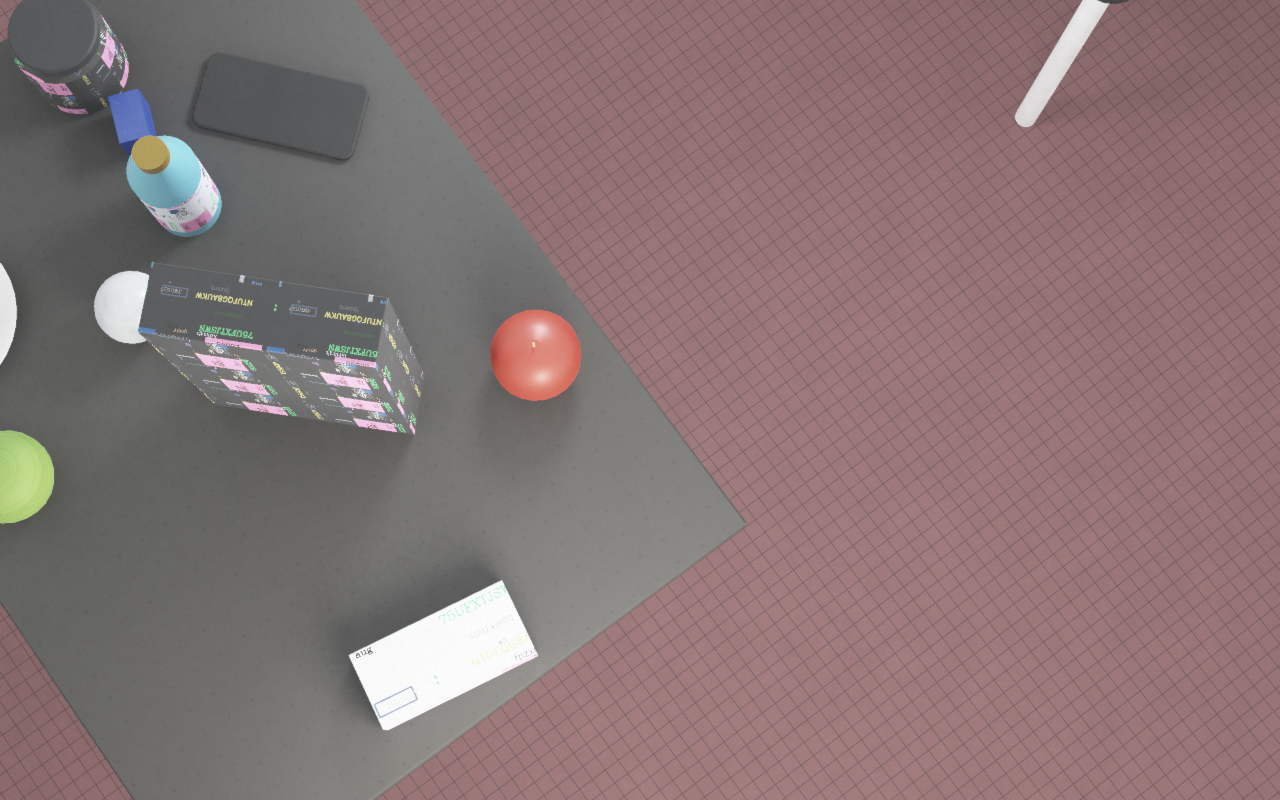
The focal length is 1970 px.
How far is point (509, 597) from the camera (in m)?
1.709
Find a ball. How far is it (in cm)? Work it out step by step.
Location: (121, 305)
Endpoints: (119, 340), (122, 272)
Size in pixels = sqrt((122 - 119)^2 + (340 - 272)^2) = 68 px
True size: about 6.0 cm
Distance = focal length * true size / size in pixels = 1970 * 6.0 / 68 = 173.8 cm
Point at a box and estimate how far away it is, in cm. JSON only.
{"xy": [285, 347], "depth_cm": 148.7}
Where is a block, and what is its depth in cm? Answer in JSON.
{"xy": [131, 118], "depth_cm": 178.3}
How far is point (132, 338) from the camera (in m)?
1.744
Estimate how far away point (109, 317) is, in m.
1.731
